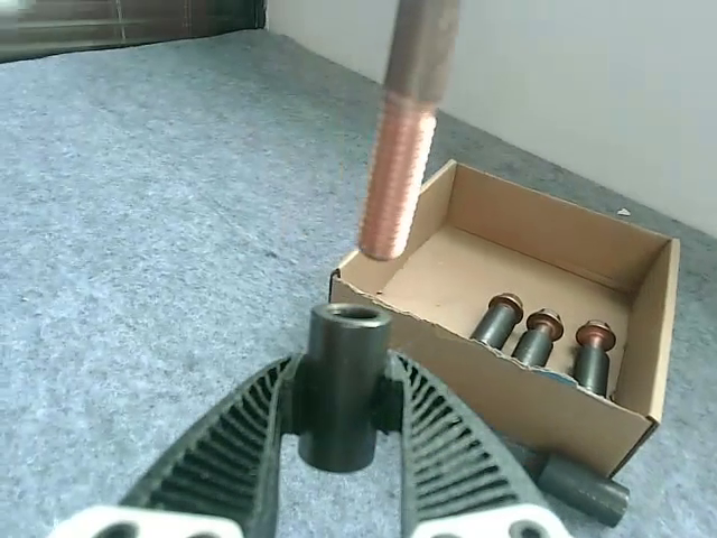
What gripper opening do I need for the loose dark sleeve near (580, 485) (cm)?
1.7 cm

Can you see whether the loose dark sleeve near (580, 485) or the cardboard box near (643, 337) is farther from the camera?
the cardboard box

